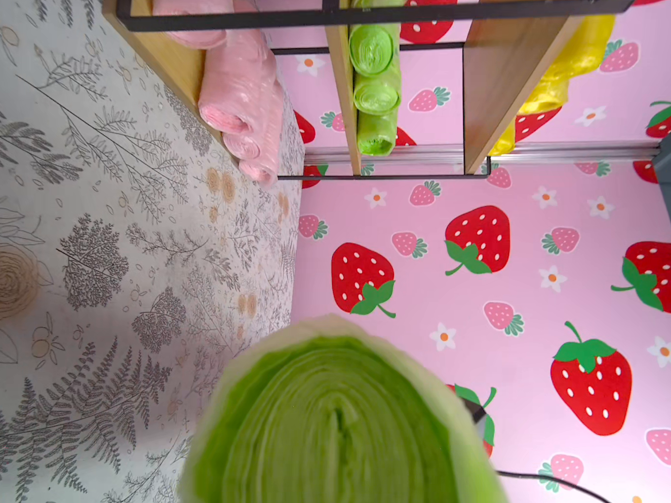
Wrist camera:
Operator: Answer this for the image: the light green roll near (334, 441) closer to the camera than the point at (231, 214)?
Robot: Yes.
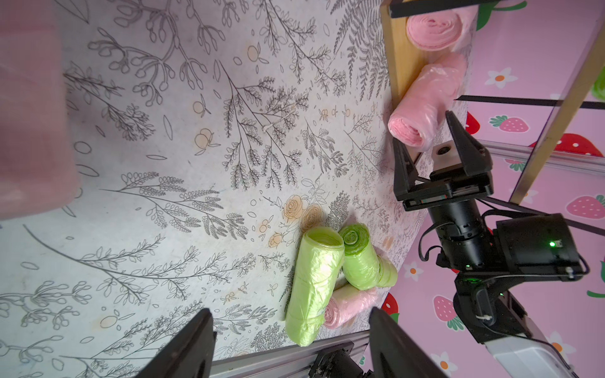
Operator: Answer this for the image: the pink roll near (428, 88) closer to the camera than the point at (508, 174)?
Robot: Yes.
